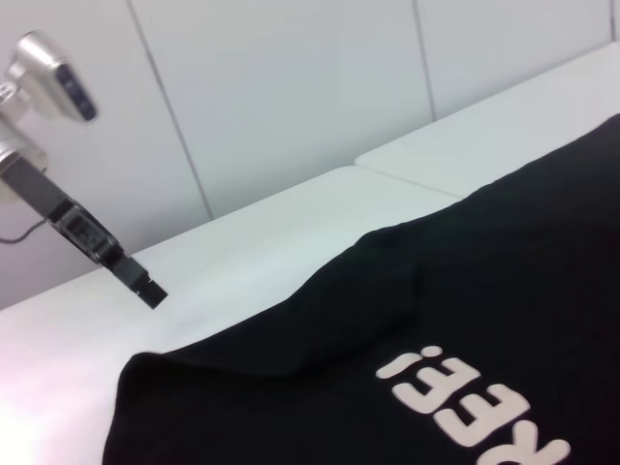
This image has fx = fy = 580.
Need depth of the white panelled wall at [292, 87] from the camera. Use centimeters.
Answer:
Maybe 85.3 centimeters.
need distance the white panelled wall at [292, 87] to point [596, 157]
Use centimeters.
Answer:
Around 41.7 centimeters, point to point.
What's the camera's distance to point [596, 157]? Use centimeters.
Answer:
Maybe 66.2 centimeters.
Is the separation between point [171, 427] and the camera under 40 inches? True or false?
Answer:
true
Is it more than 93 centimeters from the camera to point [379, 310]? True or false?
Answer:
false
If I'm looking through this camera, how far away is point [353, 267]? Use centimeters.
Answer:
Looks like 56.9 centimeters.
